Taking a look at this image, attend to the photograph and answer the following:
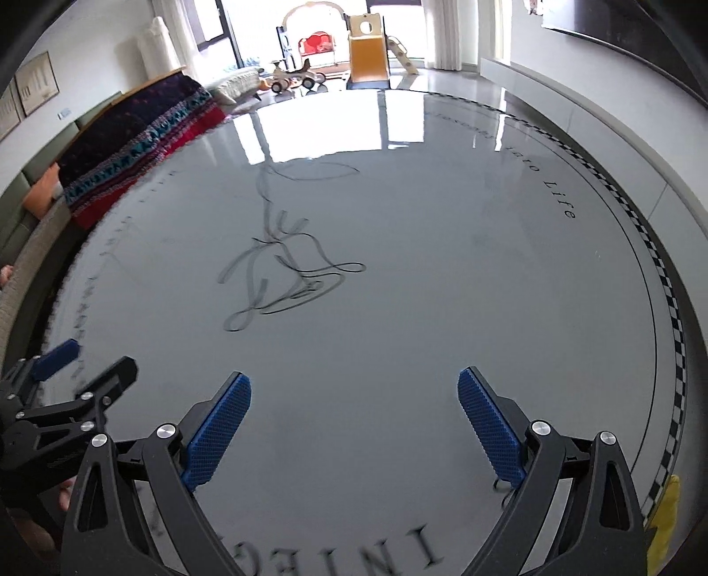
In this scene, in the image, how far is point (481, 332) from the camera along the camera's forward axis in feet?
0.420

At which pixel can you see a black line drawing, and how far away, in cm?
(283, 279), 16.3 cm

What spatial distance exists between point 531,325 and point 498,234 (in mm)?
70

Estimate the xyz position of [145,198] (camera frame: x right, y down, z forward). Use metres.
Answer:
(-0.305, -0.147, 0.287)

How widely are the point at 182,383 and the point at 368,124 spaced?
332mm

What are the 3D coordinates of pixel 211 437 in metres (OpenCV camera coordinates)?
(-0.046, 0.044, 0.070)

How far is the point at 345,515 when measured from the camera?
88 millimetres

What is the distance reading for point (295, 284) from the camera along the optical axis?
0.523 ft

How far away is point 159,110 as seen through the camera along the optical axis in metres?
0.869

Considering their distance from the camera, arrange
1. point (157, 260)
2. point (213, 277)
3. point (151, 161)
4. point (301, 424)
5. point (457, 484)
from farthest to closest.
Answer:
1. point (151, 161)
2. point (157, 260)
3. point (213, 277)
4. point (301, 424)
5. point (457, 484)

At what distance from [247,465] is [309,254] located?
12.9 centimetres

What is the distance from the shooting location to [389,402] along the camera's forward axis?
0.115m

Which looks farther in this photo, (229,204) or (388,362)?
(229,204)

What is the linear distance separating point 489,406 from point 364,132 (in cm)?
30.3

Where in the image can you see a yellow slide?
[367, 48]

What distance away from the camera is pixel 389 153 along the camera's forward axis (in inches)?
9.36

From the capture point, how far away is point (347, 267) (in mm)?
161

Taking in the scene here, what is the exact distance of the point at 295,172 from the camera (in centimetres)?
23.7

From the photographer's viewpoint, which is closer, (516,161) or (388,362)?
(388,362)
